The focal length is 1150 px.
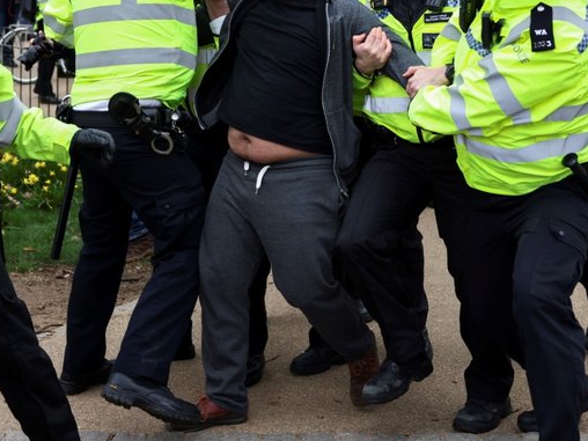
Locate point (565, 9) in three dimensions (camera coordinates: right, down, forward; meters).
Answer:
(0.91, -0.71, 3.94)

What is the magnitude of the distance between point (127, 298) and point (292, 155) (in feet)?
7.35

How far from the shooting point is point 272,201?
450 centimetres

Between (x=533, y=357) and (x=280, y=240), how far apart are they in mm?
1115

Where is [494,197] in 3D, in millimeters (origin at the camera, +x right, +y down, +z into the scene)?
(723, -85, 4236)

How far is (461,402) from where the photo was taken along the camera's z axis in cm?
496

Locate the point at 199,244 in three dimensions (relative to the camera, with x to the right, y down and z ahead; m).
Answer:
(-0.39, 0.10, 4.69)

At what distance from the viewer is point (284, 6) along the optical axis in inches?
177

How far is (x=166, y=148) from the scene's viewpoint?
4570 mm

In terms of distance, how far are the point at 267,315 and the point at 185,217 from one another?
158 cm

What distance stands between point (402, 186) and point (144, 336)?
1208 millimetres

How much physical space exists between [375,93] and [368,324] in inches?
66.0

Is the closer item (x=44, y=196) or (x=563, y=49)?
(x=563, y=49)

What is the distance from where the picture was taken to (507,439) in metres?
4.56

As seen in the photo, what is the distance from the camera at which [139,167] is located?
4.60 meters

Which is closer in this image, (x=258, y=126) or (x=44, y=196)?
(x=258, y=126)

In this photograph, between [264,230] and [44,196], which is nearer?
[264,230]

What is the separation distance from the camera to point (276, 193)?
4505 millimetres

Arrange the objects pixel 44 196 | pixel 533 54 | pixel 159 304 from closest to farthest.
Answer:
pixel 533 54, pixel 159 304, pixel 44 196

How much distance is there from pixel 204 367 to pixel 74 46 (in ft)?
5.12

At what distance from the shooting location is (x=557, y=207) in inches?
160

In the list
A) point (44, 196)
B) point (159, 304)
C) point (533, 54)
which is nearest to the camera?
point (533, 54)

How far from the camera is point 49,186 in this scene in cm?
846
